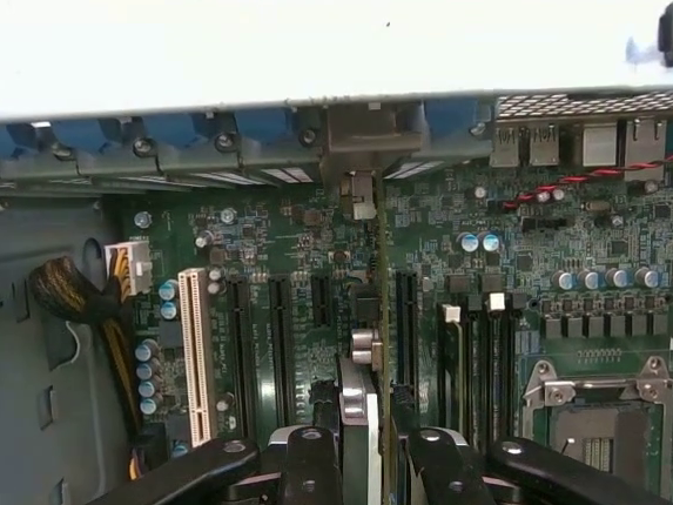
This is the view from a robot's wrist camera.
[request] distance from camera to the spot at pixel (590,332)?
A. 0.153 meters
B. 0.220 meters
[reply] B. 0.220 meters
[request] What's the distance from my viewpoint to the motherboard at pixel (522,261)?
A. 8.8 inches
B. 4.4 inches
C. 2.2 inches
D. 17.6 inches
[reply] A. 8.8 inches
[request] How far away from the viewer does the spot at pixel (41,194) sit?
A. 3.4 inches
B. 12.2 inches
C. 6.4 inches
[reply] C. 6.4 inches
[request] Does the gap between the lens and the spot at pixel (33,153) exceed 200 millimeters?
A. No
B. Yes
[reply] A. No
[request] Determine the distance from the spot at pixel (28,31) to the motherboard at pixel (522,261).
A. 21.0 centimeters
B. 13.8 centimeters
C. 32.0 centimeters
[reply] A. 21.0 centimeters
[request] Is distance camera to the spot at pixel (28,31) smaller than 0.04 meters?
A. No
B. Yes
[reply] A. No
